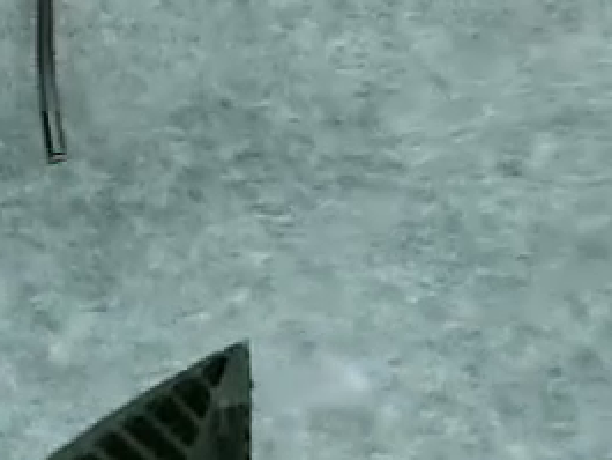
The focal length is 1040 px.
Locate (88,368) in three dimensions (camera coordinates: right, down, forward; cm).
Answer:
(-4.7, 3.0, 22.3)

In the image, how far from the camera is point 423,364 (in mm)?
214

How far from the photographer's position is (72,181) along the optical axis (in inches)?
8.92

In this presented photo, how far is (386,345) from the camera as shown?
215mm

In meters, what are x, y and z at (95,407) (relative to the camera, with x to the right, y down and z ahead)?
(-0.045, 0.038, 0.223)

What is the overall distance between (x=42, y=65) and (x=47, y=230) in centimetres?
3.5

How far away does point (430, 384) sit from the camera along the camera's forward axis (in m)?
0.214

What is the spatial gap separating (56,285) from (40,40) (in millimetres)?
53

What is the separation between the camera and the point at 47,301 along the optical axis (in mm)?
226

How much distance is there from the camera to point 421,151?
0.712ft

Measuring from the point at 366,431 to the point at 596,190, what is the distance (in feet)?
0.223

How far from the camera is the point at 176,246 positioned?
222mm

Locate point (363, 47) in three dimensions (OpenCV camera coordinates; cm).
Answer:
(1.2, -3.9, 22.0)

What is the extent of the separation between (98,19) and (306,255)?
2.73 inches

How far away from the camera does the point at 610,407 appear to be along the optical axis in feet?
0.687

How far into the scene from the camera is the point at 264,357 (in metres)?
0.219

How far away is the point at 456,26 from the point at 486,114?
0.020 metres

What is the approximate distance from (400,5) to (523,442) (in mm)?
93
